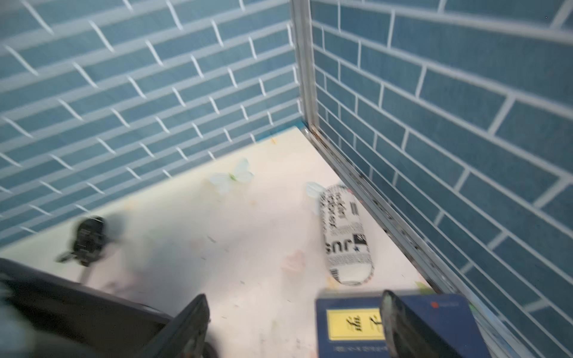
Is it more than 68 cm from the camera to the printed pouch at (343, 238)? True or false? false
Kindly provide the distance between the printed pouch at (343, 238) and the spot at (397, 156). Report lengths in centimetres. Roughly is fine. 16 cm
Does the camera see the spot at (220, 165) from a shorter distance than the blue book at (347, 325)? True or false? false
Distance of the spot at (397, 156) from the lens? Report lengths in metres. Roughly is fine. 0.34 m
